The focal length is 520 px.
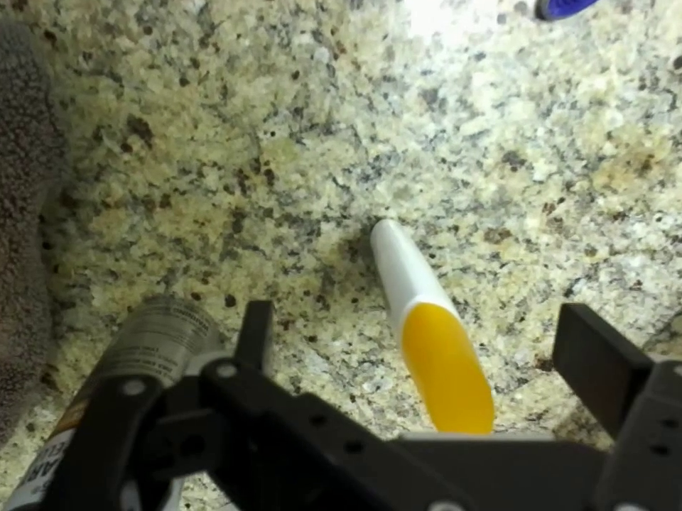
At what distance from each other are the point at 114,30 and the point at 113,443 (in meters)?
0.183

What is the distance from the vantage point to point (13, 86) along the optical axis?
17.6 cm

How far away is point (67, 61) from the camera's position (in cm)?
21.6

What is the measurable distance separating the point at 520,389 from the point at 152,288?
0.669 ft

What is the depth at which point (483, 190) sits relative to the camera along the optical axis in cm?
24.4

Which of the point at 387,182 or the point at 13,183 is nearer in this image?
the point at 13,183

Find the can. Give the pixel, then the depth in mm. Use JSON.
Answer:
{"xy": [140, 358], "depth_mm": 213}

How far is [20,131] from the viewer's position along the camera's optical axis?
17.6 centimetres

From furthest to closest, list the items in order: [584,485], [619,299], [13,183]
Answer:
1. [619,299]
2. [13,183]
3. [584,485]

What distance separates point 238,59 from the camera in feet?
0.716

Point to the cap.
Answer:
(565, 7)

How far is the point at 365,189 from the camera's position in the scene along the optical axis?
0.794 feet

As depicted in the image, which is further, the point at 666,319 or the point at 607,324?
the point at 666,319

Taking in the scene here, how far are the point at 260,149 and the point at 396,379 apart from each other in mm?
143

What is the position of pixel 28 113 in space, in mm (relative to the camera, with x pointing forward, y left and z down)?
(178, 109, -50)

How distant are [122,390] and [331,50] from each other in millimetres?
166

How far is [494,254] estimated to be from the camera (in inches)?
10.13

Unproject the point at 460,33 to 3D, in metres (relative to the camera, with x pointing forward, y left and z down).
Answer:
(0.217, -0.049, -0.091)

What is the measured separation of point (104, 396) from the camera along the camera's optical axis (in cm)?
10.2
